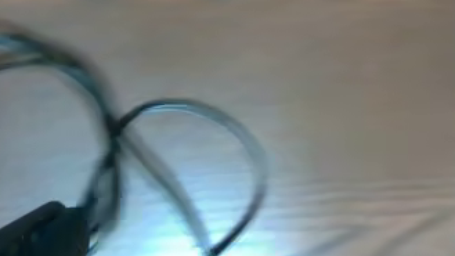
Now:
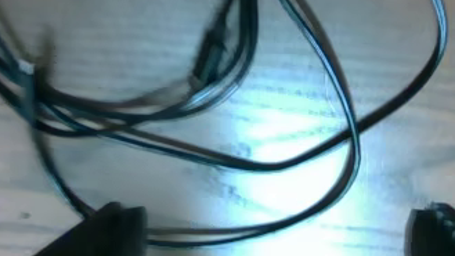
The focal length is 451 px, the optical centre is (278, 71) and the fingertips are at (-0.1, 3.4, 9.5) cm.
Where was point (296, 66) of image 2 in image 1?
[158, 212]
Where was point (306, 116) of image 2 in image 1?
[171, 252]
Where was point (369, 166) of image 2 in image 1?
out of view
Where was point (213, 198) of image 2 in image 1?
out of view
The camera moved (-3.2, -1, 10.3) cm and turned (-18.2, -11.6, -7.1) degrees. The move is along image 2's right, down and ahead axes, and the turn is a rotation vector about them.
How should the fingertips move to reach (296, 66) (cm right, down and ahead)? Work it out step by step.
Match in image 1: (158, 212)
Lens distortion: small
With the camera's turn undone = (158, 212) rotated by (18.2, 11.6, 7.1) degrees = (249, 53)
Disparity in x = 249 - 296 = -47 px
Pixels from centre = 249 - 278 = -29 px
Depth = (focal length * move right - pixels from centre * move ahead) / disparity = (451 * (-3.2) - (-29) * 10.3) / (-47) = (-1443.2 - (-298.7)) / (-47) = -1144.5 / (-47) = 24.4 cm
Right of the camera = (x - centre x) * depth / focal length = (296 - 278) * 24.4 / 451 = 1.0 cm
Down from the camera = (y - centre y) * depth / focal length = (66 - 71) * 24.4 / 451 = -0.3 cm
Offset = (right, down, depth) - fingertips = (1.0, -0.3, 24.4) - (-0.1, 3.4, 9.5) = (1.1, -3.7, 14.9) cm
Would closing now pinch that exact spot? no
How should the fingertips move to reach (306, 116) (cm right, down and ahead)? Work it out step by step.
Match in image 1: (171, 252)
Lens distortion: small
With the camera's turn undone = (171, 252) rotated by (18.2, 11.6, 7.1) degrees = (258, 89)
Disparity in x = 258 - 306 = -48 px
Pixels from centre = 258 - 278 = -20 px
Depth = (focal length * move right - pixels from centre * move ahead) / disparity = (451 * (-3.2) - (-20) * 10.3) / (-48) = (-1443.2 - (-206)) / (-48) = -1237.2 / (-48) = 25.8 cm
Right of the camera = (x - centre x) * depth / focal length = (306 - 278) * 25.8 / 451 = 1.6 cm
Down from the camera = (y - centre y) * depth / focal length = (116 - 71) * 25.8 / 451 = 2.6 cm
Offset = (right, down, depth) - fingertips = (1.6, 2.6, 25.8) - (-0.1, 3.4, 9.5) = (1.7, -0.8, 16.3) cm
Would closing now pinch that exact spot? no
